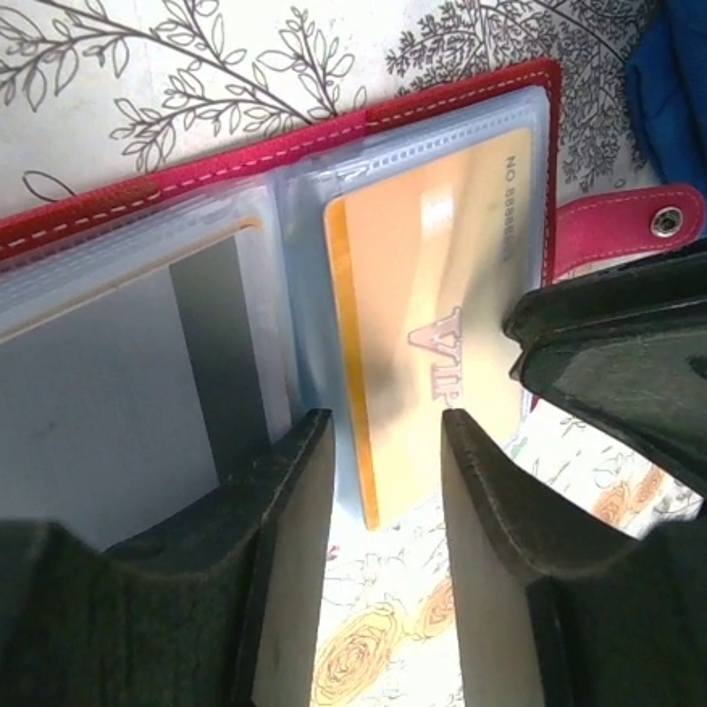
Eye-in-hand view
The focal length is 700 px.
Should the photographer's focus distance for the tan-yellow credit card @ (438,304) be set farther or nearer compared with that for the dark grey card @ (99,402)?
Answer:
Farther
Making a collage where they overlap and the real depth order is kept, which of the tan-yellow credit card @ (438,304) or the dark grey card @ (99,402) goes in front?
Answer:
The dark grey card
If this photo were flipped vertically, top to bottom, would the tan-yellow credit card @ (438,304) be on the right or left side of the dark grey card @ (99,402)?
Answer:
Right
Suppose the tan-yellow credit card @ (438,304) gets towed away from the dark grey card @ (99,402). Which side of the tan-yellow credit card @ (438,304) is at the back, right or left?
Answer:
Left
